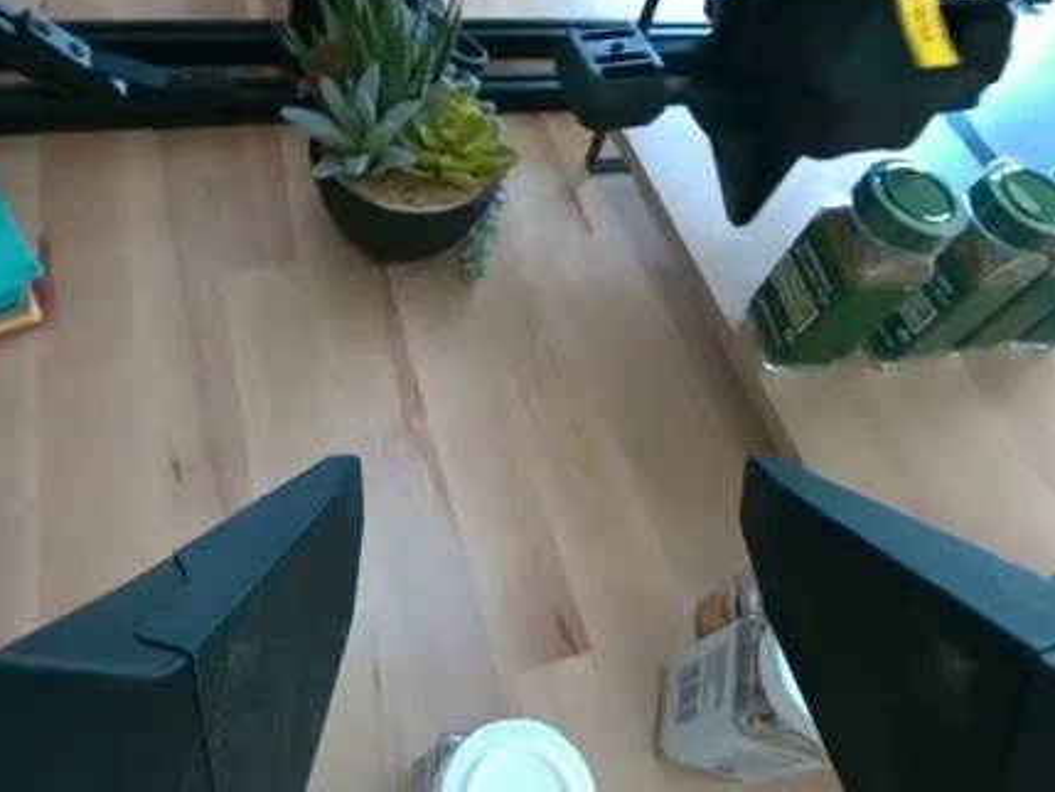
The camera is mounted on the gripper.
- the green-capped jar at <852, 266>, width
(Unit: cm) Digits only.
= 5.2
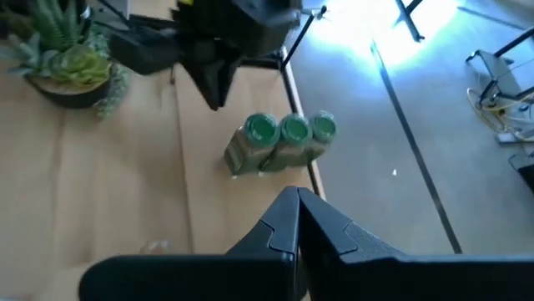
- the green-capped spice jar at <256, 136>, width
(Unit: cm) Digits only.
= 5.2
